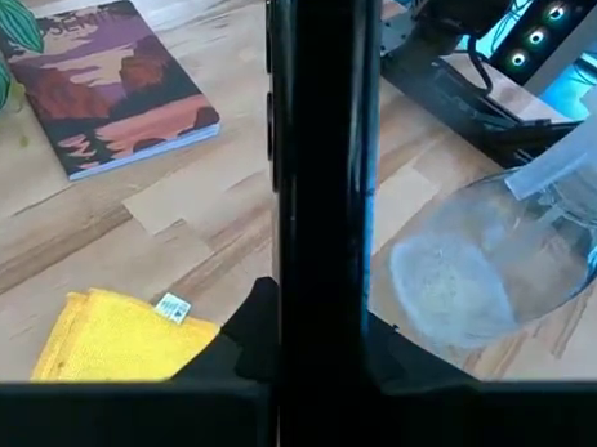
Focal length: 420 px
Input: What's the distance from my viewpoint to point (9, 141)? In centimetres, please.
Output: Around 35.1 cm.
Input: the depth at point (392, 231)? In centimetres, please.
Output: 41.8 cm or so.
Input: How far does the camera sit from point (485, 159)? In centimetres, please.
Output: That's 52.2 cm.
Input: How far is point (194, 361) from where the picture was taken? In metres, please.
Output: Its depth is about 0.062 m.
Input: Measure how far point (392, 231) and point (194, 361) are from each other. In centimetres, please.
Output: That's roughly 37.2 cm.
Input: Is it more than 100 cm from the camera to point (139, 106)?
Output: No.
